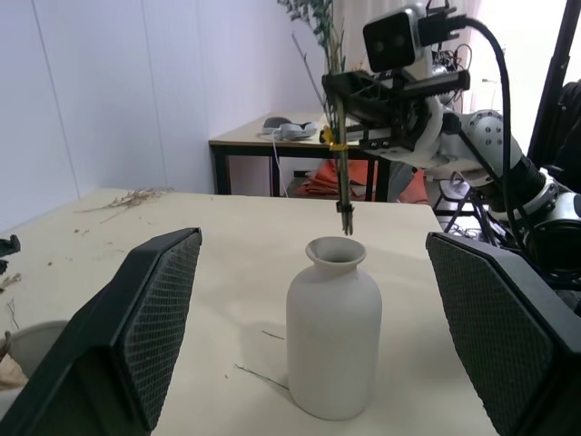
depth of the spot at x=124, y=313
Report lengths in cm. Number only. 6.2
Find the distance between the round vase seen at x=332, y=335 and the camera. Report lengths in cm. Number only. 26.3
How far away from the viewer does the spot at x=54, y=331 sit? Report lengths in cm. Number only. 21.2
